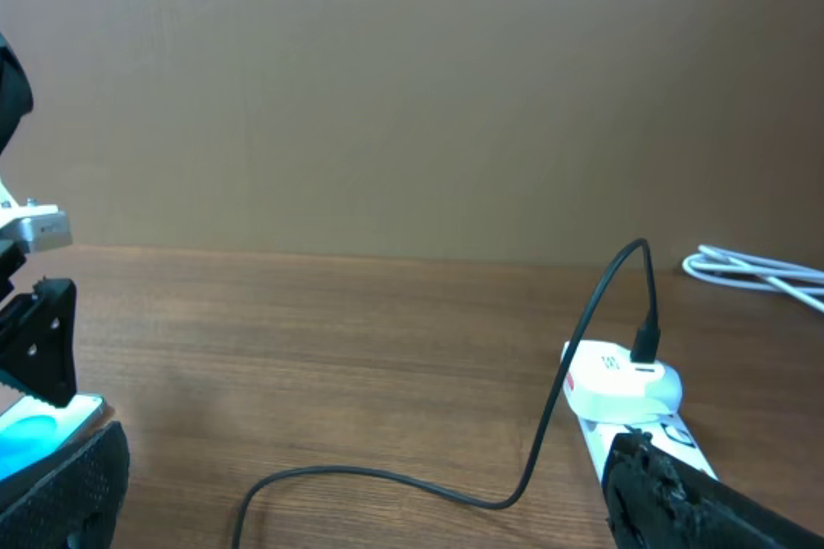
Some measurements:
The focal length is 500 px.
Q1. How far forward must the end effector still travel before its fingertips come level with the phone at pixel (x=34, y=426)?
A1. 0.201 m

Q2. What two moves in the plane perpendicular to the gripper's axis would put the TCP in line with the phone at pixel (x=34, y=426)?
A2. left 0.240 m, down 0.175 m

